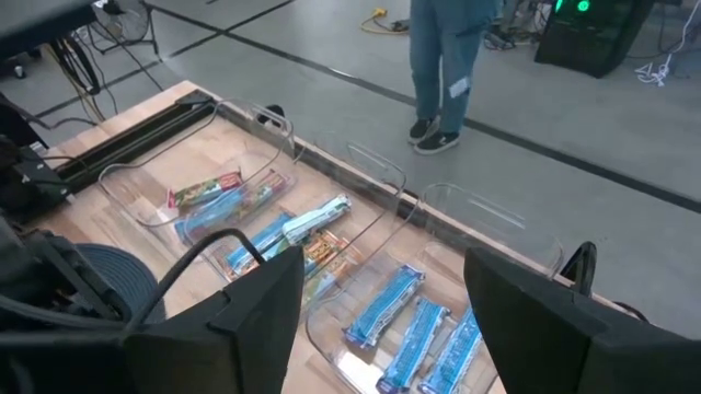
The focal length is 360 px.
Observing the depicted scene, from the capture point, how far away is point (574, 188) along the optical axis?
1729 mm

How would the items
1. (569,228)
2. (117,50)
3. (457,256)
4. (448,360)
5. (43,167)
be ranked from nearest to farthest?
1. (448,360)
2. (457,256)
3. (43,167)
4. (569,228)
5. (117,50)

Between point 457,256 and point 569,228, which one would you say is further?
point 569,228

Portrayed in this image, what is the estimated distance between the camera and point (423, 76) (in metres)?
1.714

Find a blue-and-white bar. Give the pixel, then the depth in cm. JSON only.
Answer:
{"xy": [296, 229], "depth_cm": 51.0}

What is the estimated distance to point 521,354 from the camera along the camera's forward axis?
0.077 metres

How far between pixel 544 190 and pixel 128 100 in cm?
283.0

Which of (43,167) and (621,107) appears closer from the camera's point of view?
(43,167)

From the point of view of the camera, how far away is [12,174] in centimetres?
56.2

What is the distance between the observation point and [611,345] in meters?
0.055

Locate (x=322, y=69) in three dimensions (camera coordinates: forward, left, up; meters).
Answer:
(2.734, 0.230, 0.994)

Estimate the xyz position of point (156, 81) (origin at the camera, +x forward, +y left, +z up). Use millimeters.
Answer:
(2755, 1533, 914)

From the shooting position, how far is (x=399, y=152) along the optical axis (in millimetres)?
1996

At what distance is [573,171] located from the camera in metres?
1.810

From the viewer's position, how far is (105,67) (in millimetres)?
2993

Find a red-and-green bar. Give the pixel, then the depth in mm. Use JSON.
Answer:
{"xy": [205, 192], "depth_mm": 589}

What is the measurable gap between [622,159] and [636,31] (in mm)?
1042

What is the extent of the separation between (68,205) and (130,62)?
3.034 meters

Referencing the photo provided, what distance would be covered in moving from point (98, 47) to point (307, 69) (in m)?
2.025
